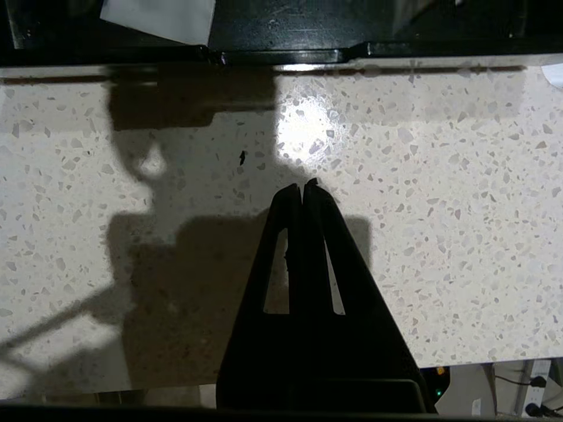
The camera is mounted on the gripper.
Input: So which is further, the point at column 81, row 97 or the point at column 423, row 308?
Output: the point at column 423, row 308
Input: The point at column 32, row 302 from the point at column 419, row 29, distance in cm? Roughly is fine.
Output: 21 cm
Input: Out of the point at column 170, row 73 and the point at column 32, row 302, which is closer in?
Output: the point at column 170, row 73
Input: Estimate the distance that separates the point at column 423, row 308 and the point at column 81, row 97. (in cm) Roughly is fine.
Output: 18 cm
Input: distance the point at column 170, row 73 and the point at column 92, row 344
(in cm) Roughly is fine.
Output: 13 cm
Input: I want to know how far the point at column 443, row 187 is from the camera. (in cm) Roughly is fine.
Output: 17 cm
Input: the depth at the point at column 419, row 29 in cm? Roughly is fine.
Output: 16 cm
Input: I want to know how far the point at column 92, row 344 is from the camera. (in cm) Roughly is fine.
Output: 17 cm
